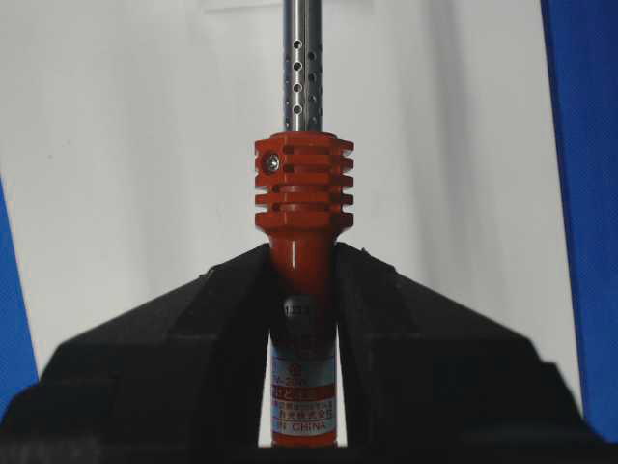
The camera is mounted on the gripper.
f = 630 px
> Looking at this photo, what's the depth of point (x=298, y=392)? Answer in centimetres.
14.7
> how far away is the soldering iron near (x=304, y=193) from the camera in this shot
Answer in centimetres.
14.5
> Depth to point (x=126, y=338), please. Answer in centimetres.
8.2
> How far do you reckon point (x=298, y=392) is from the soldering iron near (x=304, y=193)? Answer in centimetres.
4.7
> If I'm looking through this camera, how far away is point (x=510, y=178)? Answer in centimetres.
27.0
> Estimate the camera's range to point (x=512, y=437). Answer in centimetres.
6.6
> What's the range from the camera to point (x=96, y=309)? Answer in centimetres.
25.8
